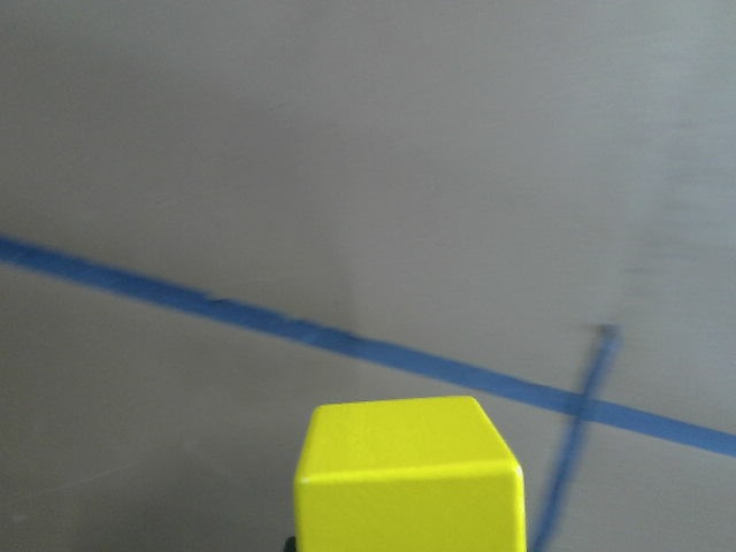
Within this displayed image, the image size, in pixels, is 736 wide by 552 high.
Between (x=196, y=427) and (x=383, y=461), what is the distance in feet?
0.388

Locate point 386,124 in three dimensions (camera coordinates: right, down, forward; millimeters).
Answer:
(8, -64, 223)

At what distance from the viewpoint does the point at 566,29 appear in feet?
0.761

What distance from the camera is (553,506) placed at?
0.239m

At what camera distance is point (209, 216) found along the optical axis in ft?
0.708

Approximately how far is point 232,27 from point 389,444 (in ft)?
0.569

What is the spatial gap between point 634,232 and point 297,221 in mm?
149

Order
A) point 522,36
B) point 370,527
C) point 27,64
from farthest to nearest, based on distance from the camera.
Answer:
1. point 522,36
2. point 27,64
3. point 370,527

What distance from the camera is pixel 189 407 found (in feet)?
0.711

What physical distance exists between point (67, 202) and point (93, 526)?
12.9 centimetres

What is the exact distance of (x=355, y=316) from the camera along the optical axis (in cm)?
22.5

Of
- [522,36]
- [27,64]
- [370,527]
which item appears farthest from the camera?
[522,36]

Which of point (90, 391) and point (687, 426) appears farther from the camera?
point (687, 426)

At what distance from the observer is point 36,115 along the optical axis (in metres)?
0.206

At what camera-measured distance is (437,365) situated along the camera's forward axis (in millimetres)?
230

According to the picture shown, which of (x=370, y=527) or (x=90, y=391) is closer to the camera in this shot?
(x=370, y=527)

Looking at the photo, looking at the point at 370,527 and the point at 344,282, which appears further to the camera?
the point at 344,282

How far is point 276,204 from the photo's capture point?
0.719 feet

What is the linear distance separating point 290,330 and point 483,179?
0.342ft

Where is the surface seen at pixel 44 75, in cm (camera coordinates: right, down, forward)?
(-12.5, -7.9, 20.6)

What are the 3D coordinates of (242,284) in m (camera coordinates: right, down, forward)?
(-0.052, 0.002, 0.218)

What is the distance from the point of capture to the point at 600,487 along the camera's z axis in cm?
24.2

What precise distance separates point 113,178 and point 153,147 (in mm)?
20
